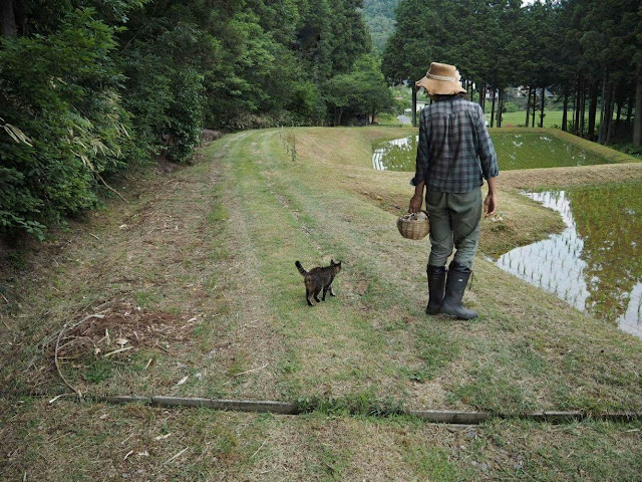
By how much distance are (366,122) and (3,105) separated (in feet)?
191

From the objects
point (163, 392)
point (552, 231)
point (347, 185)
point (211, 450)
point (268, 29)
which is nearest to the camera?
point (211, 450)

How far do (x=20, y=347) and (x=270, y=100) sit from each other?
35.2 m

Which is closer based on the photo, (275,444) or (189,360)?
(275,444)

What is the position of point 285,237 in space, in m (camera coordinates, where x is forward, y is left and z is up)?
(7.51, 0.62, 0.06)

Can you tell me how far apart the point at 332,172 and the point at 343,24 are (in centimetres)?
4316

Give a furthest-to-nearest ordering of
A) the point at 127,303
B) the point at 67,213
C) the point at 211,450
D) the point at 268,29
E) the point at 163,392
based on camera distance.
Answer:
the point at 268,29 > the point at 67,213 > the point at 127,303 > the point at 163,392 > the point at 211,450

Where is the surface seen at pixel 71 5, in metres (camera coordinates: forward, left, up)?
(6.34, 3.67, 3.47)

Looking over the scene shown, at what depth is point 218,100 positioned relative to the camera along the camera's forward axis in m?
31.0

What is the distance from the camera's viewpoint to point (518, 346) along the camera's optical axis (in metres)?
3.92

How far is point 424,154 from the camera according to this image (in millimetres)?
4199

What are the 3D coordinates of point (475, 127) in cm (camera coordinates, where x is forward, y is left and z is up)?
(400, -144, 106)

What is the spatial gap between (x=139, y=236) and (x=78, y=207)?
50.0 inches

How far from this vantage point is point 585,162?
25297mm

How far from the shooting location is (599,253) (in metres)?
8.52

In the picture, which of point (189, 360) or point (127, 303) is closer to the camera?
point (189, 360)

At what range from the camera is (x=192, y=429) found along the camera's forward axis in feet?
9.96

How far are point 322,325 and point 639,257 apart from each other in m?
7.11

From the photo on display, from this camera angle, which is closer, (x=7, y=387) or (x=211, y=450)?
(x=211, y=450)

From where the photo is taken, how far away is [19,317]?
4637 millimetres

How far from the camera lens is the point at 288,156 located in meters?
17.9

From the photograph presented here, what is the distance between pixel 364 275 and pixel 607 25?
96.6 ft

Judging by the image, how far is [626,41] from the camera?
83.0ft
